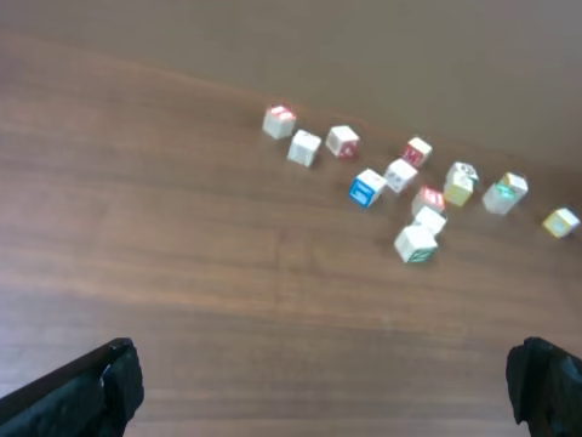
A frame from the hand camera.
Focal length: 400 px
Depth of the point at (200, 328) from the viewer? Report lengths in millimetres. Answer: About 324mm
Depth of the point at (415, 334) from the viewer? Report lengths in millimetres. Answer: About 366mm
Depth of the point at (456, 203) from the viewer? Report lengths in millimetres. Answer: About 535mm
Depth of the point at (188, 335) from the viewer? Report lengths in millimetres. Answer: About 317mm
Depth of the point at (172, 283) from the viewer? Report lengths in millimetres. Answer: About 346mm
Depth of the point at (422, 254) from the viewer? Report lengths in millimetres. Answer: About 425mm
